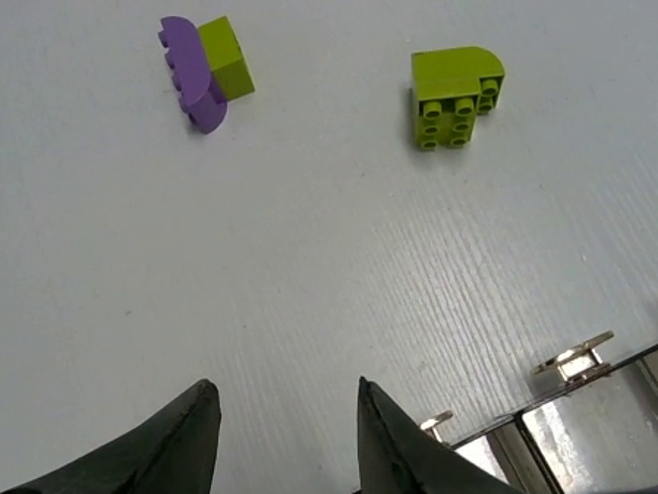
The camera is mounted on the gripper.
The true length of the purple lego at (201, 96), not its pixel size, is 6.9 centimeters.
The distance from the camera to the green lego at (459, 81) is 29.0 centimeters.
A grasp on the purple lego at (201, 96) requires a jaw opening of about 2.2 centimeters.
